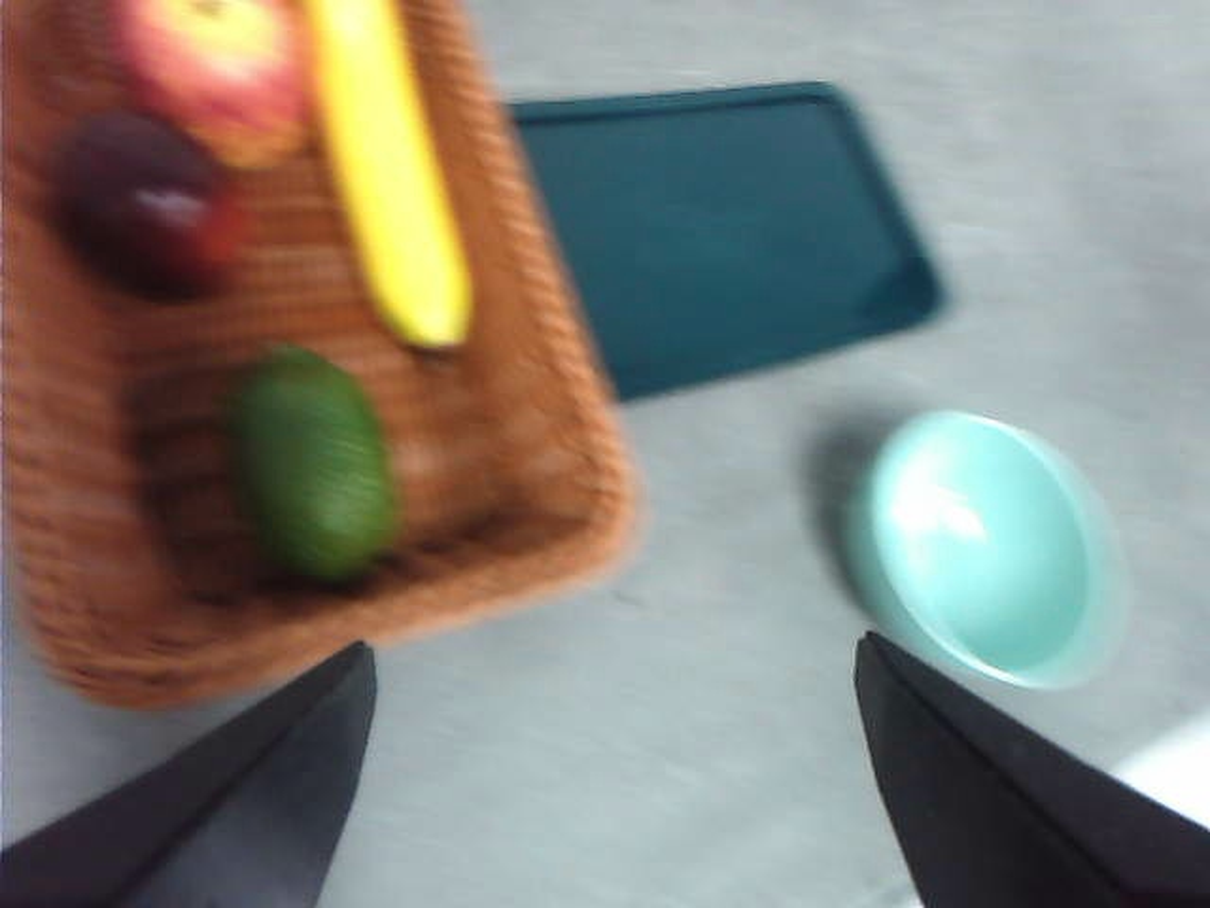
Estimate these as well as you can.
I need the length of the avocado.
0.087 m.
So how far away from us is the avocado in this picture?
0.288 m.
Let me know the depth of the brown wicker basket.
0.344 m.
